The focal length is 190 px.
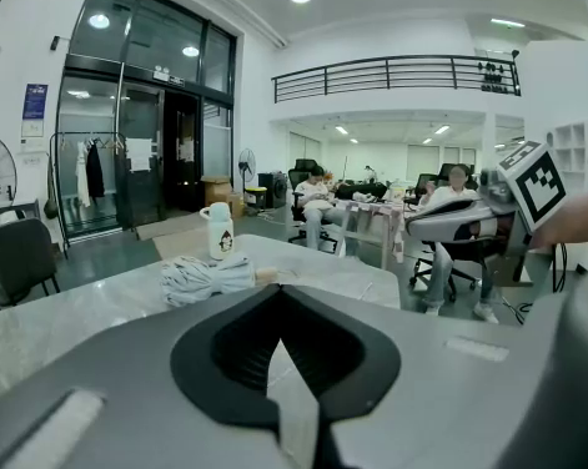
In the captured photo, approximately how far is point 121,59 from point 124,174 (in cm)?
186.9

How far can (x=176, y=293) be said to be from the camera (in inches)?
14.02

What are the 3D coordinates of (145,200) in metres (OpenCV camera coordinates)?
(-2.479, -0.477, 2.579)

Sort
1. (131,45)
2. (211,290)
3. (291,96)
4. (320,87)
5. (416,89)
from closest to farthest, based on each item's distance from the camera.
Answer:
(211,290) < (131,45) < (416,89) < (320,87) < (291,96)

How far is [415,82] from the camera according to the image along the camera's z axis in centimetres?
283.9

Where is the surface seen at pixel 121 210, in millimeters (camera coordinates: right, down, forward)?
(-2669, -254, 2258)

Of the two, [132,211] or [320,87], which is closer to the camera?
[132,211]

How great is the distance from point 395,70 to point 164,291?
16.705 ft

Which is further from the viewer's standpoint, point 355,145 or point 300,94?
point 355,145

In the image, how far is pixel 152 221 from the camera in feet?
9.180

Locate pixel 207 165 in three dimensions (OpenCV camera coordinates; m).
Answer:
(-1.824, -1.422, 3.537)

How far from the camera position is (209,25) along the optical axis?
7.313 ft

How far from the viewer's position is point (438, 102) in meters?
2.703

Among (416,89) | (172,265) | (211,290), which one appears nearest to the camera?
(172,265)

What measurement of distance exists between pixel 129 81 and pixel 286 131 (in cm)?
441.2

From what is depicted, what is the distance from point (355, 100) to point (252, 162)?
2.747m

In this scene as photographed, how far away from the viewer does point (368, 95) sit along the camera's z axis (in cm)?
326.9

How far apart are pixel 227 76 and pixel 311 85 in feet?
6.951

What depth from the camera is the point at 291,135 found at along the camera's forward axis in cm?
565.6

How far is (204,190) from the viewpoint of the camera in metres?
3.494

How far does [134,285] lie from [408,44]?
5.586 metres

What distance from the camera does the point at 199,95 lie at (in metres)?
2.752
